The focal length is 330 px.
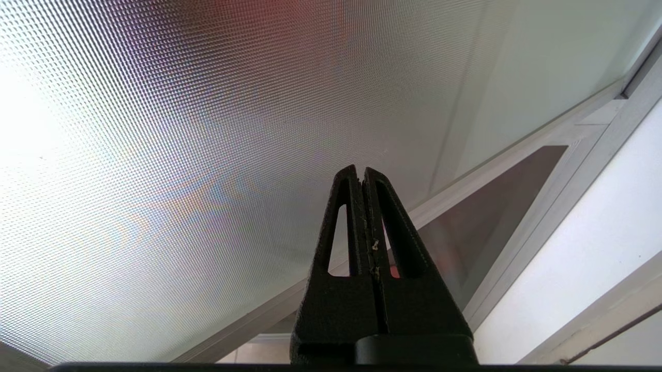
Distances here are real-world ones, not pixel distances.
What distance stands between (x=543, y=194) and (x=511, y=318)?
1.293 feet

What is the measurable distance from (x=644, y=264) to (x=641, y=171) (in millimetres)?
126

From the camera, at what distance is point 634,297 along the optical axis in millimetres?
492

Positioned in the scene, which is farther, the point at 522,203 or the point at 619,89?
the point at 522,203

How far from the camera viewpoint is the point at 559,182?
1.751ft

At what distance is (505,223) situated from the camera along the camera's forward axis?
61.2cm

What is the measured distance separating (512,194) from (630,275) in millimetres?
186

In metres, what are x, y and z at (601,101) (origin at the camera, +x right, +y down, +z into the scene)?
(0.317, -0.099, 0.395)

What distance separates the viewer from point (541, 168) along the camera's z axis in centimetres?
51.4

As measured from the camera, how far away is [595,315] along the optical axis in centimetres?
55.3

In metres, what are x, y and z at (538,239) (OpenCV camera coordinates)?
(0.399, 0.106, 0.652)

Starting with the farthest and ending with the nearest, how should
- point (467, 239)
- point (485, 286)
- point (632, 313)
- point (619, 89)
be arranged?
point (485, 286), point (467, 239), point (632, 313), point (619, 89)

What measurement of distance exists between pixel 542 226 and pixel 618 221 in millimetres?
135

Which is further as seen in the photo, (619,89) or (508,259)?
(508,259)

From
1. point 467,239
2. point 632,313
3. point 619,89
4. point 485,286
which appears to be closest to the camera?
point 619,89

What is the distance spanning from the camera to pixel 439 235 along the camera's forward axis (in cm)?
63.4

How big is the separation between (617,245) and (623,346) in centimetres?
16.9

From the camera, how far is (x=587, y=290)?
551 mm

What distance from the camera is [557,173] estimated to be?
20.49 inches

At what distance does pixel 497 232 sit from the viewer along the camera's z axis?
0.630 m

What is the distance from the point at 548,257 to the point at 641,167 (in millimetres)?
256

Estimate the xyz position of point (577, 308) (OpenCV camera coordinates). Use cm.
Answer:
(42.0, 21.2, 57.3)

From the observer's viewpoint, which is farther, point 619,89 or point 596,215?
point 596,215
